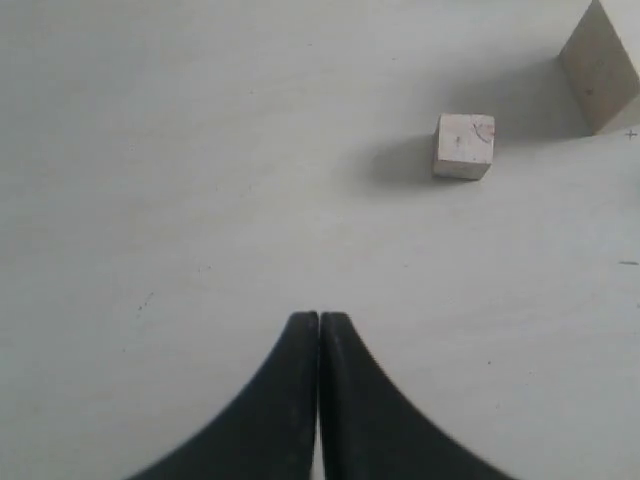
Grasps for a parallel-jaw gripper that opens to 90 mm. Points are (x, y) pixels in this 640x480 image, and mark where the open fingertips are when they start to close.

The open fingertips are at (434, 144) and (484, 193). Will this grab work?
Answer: No

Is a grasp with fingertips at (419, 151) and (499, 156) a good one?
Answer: Yes

